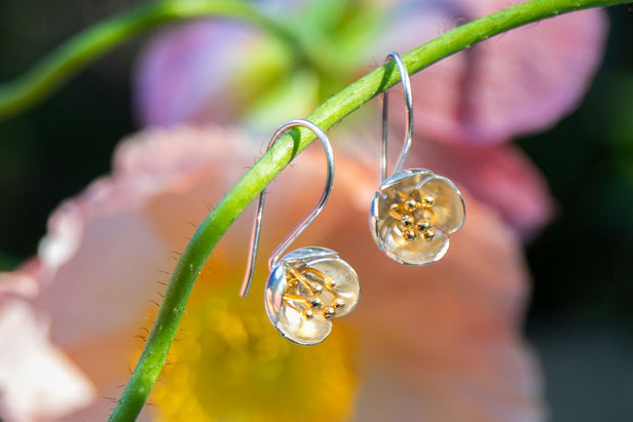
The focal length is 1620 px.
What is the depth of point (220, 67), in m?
0.287
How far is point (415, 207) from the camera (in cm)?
17.5
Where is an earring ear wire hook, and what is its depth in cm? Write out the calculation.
Location: (305, 221)
Opposite edges: (246, 296), (321, 129)
Size in pixels = sqrt((321 - 246)**2 + (296 - 129)**2) = 183 px
Physical size ~ 2.0 cm
Depth = focal length * physical size / size in pixels = 1620 * 2.0 / 183 = 17.7 cm
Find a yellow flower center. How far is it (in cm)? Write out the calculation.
Location: (249, 388)
Opposite edges: (169, 363), (350, 415)
Size in pixels = sqrt((350 - 169)**2 + (415 - 363)**2) = 188 px
Physical size ~ 3.0 cm
Depth = focal length * physical size / size in pixels = 1620 * 3.0 / 188 = 25.9 cm
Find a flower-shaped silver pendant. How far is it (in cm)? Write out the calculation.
Location: (416, 216)
Opposite edges: (391, 257), (442, 175)
Size in pixels = sqrt((442 - 391)**2 + (257 - 175)**2) = 97 px
Physical size ~ 1.0 cm
Depth = focal length * physical size / size in pixels = 1620 * 1.0 / 97 = 16.7 cm
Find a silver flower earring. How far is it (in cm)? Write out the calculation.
Location: (305, 268)
Opposite edges: (298, 119), (307, 344)
Size in pixels = sqrt((307 - 298)**2 + (344 - 119)**2) = 225 px
Physical size ~ 2.3 cm
Depth = focal length * physical size / size in pixels = 1620 * 2.3 / 225 = 16.6 cm
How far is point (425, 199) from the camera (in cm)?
17.5
